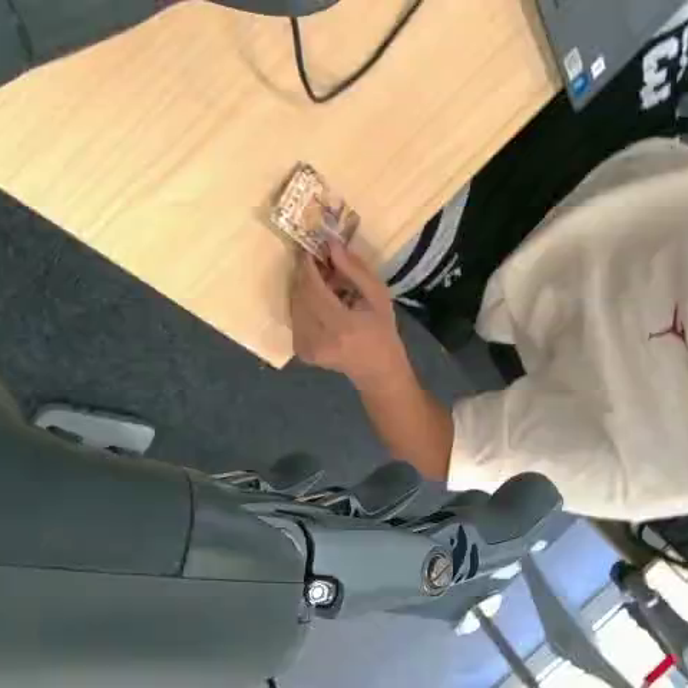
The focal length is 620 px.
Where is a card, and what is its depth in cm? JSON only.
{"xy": [316, 215], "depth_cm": 51.0}
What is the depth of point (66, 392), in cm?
126.0
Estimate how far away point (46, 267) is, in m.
1.08
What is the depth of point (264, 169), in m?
0.46
